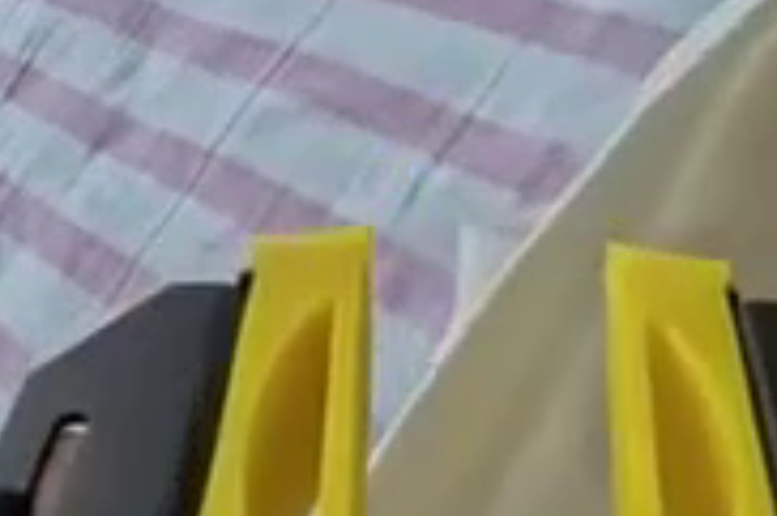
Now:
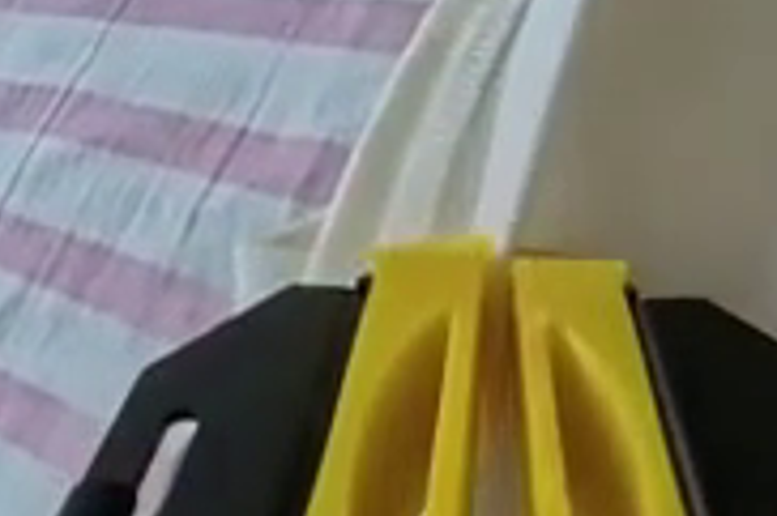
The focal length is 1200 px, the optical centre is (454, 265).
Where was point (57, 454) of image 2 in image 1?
hidden
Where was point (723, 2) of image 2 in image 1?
out of view
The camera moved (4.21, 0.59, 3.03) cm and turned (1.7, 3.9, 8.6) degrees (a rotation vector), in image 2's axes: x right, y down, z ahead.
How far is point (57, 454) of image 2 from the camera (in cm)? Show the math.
Same point in image 1: hidden, so can't triangulate
Estimated depth ≈ 38.8 cm
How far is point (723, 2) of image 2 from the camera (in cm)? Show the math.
Same point in image 1: out of view, so can't triangulate
Estimated depth ≈ 32.3 cm
